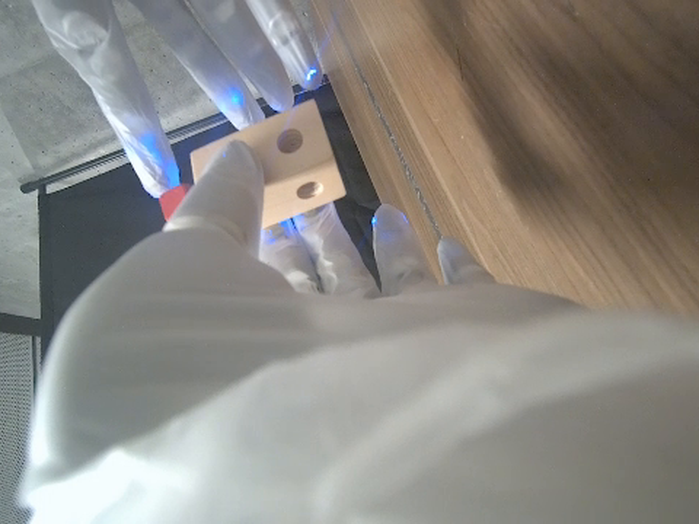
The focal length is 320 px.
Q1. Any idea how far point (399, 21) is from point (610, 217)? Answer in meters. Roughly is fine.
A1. I get 0.25 m.

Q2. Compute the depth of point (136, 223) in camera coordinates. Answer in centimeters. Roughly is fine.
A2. Point (136, 223) sits about 82 cm away.

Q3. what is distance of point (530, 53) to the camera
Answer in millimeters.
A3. 161 mm.

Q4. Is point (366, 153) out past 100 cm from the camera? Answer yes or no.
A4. no

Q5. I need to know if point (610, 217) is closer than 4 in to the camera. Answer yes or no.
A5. no

